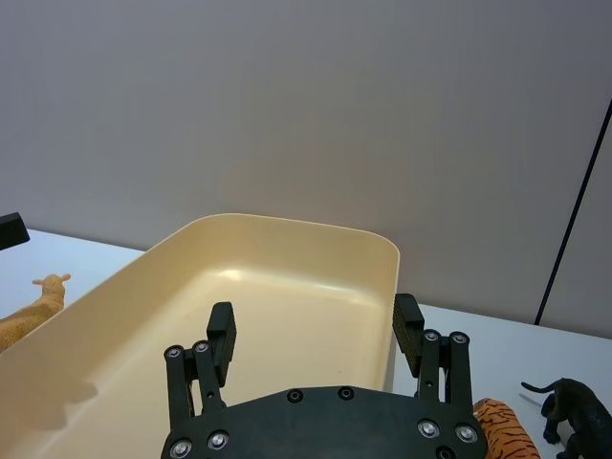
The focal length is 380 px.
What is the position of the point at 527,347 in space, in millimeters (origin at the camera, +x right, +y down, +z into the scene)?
(224, 121, 380)

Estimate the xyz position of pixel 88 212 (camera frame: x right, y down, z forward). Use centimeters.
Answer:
(-32.1, -2.4, 54.4)

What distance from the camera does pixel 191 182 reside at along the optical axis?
479mm

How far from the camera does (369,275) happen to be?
0.440m

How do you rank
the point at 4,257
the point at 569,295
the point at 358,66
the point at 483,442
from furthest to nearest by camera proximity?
the point at 4,257, the point at 569,295, the point at 358,66, the point at 483,442

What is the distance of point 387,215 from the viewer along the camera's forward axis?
0.427 meters

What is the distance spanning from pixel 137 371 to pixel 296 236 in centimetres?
21.7

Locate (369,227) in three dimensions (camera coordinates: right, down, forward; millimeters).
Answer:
(72, -3, 438)

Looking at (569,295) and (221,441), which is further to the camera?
(569,295)

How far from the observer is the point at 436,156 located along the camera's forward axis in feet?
1.270

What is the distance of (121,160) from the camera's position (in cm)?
49.2

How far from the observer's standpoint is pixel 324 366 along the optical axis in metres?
0.354

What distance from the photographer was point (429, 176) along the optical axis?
15.65 inches

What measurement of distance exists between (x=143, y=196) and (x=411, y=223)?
1.154 feet

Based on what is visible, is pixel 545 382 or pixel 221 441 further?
pixel 545 382

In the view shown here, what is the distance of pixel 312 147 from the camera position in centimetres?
41.9

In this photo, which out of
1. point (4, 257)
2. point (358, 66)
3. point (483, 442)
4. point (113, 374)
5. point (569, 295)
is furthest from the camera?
point (4, 257)

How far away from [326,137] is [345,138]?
2.1 cm

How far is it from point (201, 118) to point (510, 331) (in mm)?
419

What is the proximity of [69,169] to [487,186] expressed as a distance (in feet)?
1.763

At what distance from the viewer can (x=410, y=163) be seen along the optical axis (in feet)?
1.303

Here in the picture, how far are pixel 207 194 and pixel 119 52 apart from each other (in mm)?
191
